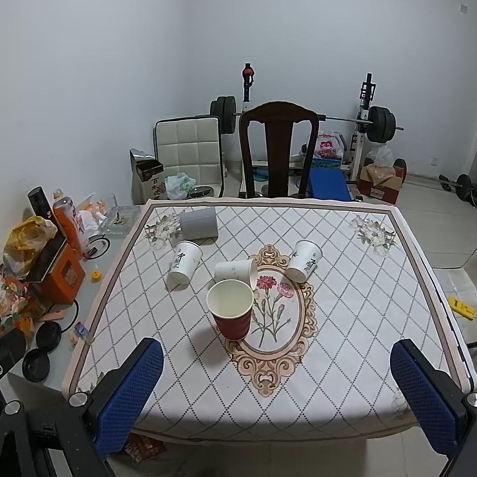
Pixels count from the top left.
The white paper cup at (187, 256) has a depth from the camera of 648 mm.
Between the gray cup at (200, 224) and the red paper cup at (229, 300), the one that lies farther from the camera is the gray cup.
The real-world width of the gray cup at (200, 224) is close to 104 mm.
